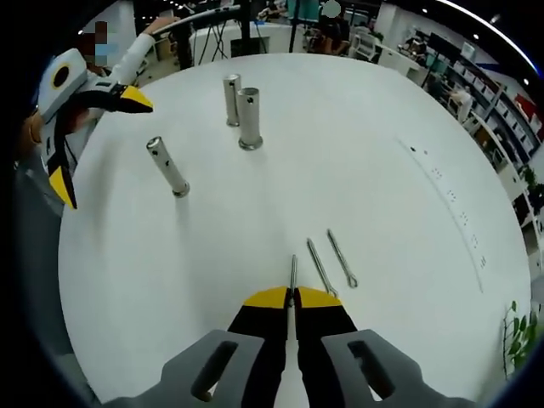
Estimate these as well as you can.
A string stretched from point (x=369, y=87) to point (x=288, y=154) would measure 0.335 meters.
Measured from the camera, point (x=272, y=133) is 0.200 meters away.
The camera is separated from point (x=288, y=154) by 0.185 meters.
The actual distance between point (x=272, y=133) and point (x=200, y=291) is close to 0.180 meters.
